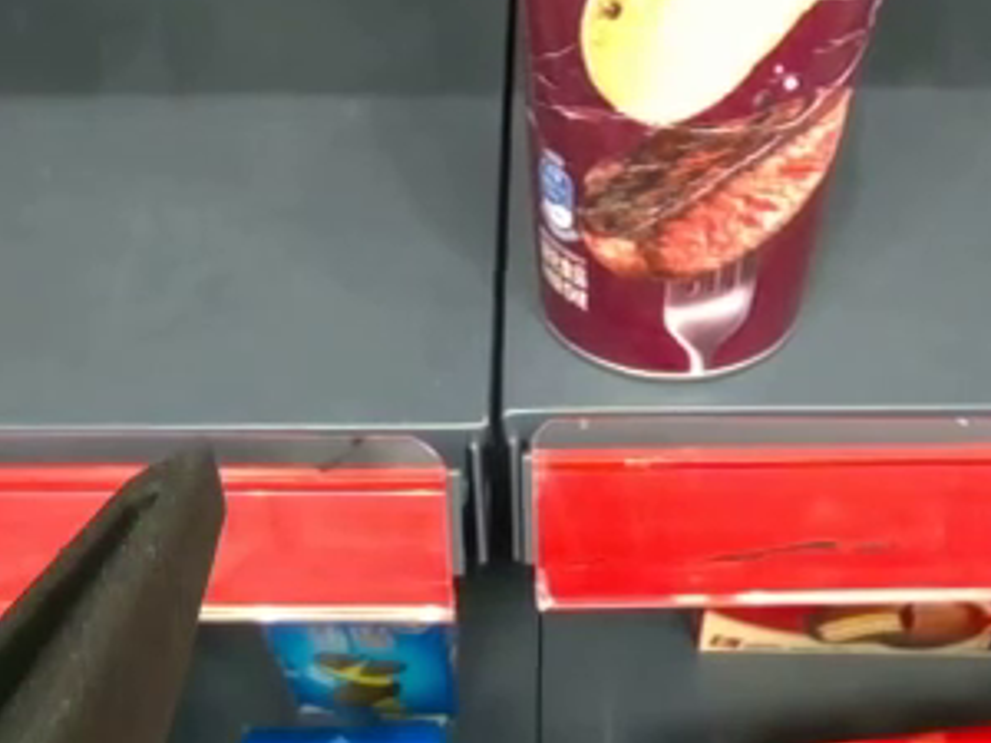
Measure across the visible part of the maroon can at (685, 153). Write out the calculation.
Actual size ≈ 6.2 cm
Endpoints: (533, 153), (837, 153)
Size in the image = 837 − 533 = 304 px
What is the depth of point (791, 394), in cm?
25.2
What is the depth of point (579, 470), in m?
0.251
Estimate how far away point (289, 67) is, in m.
0.346
